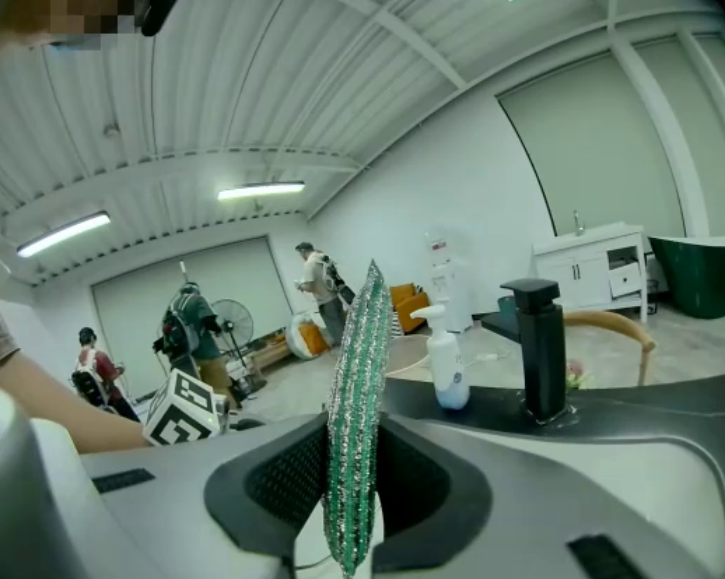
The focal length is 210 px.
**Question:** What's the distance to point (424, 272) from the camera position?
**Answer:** ~312.4 centimetres.

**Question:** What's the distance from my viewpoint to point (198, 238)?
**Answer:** ~321.6 centimetres.

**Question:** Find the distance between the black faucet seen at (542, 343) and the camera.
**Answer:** ~19.2 centimetres.

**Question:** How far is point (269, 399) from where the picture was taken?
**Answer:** ~232.8 centimetres.

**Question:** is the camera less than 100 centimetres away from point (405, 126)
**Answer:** No.

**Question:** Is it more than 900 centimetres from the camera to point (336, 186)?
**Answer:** No.

